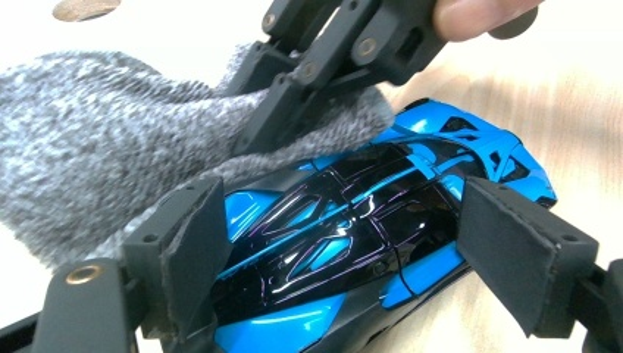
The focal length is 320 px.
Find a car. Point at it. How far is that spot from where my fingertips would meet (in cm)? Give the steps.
Where the fingertips would meet: pixel (338, 198), depth ~ 11.4 cm
Car: pixel (344, 256), depth ~ 9.1 cm
Forward = object depth - fingertip depth = 9.1 - 11.4 = -2.3 cm
Right of the fingertips ~ 0.0 cm
Down from the fingertips ~ 1.5 cm
Straight-line distance = sqrt(forward**2 + right**2 + down**2) = sqrt((-2.3)**2 + 0.0**2 + 1.5**2) = 2.7 cm
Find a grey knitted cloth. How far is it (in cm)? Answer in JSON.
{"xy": [115, 131], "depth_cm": 10.2}
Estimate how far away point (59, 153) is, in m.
0.098
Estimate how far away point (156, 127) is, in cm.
10.6
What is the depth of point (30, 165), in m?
0.096
